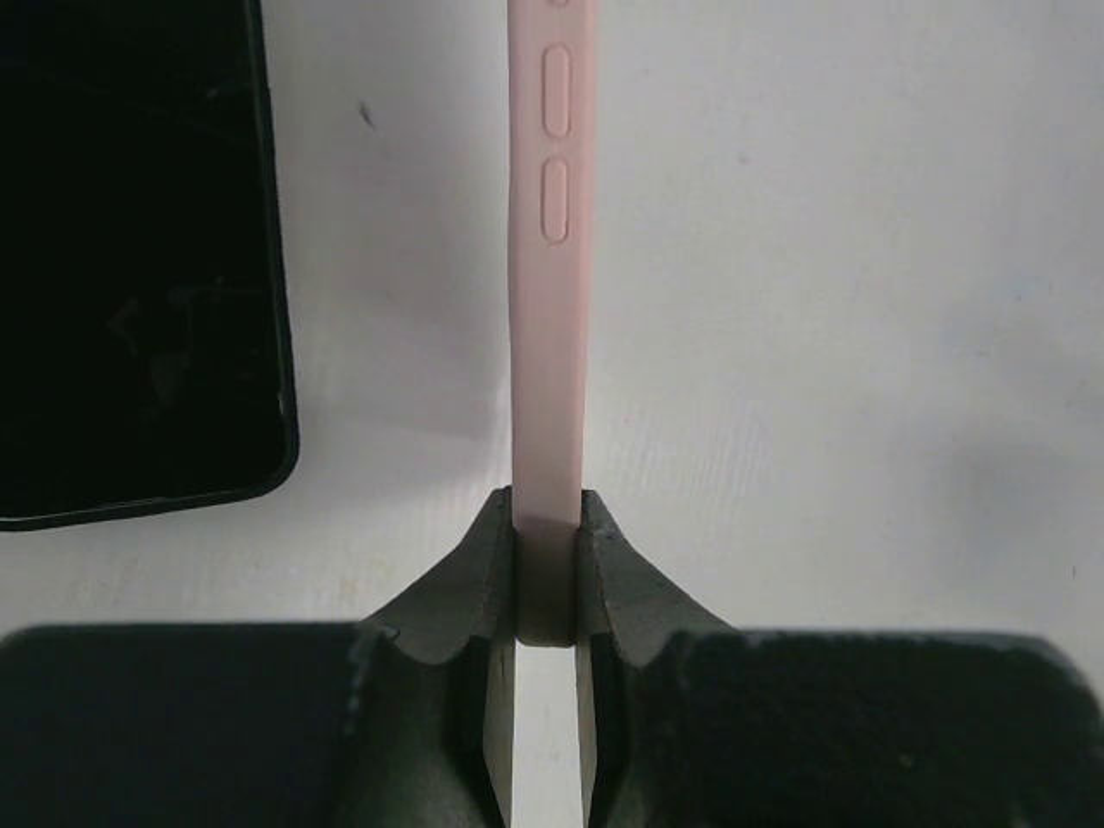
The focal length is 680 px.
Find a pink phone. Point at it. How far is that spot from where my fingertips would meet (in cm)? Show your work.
Where the fingertips would meet: pixel (548, 503), depth: about 14.9 cm
Pink phone: pixel (549, 30), depth: about 9.0 cm
Forward = object depth - fingertip depth = 9.0 - 14.9 = -5.9 cm
Right of the fingertips: about 0.1 cm
Down from the fingertips: about -7.0 cm
Total distance = sqrt(forward^2 + right^2 + down^2) = sqrt((-5.9)^2 + 0.1^2 + (-7.0)^2) = 9.2 cm
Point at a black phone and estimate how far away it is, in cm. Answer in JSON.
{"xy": [147, 383], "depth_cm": 16.0}
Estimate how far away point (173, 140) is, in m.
0.156
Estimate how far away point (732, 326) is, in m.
0.250
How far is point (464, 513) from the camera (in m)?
0.211
